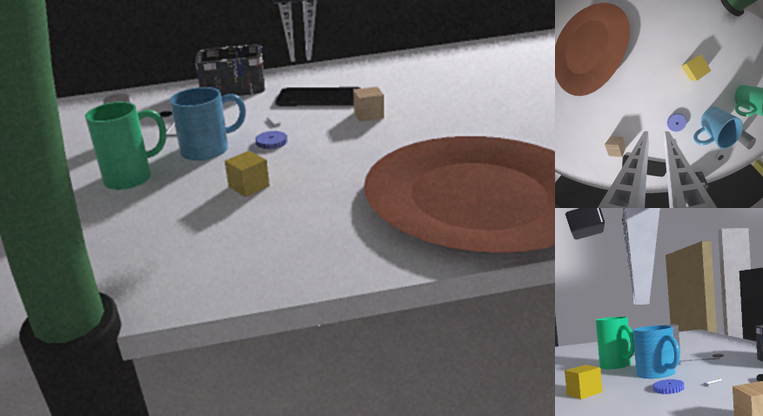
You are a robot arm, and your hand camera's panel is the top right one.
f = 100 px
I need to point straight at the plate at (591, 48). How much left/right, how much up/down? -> 16.4 cm to the left / 14.1 cm up
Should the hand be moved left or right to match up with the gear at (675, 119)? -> Right
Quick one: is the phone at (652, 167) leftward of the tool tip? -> Yes
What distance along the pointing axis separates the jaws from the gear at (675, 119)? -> Roughly 12.4 cm
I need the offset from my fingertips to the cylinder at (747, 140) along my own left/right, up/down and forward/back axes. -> 26.1 cm to the right / 9.4 cm down / 7.3 cm forward
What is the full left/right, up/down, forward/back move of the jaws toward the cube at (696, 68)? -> 7.7 cm to the right / 7.8 cm up / 10.1 cm forward
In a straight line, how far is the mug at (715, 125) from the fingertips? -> Roughly 13.9 cm
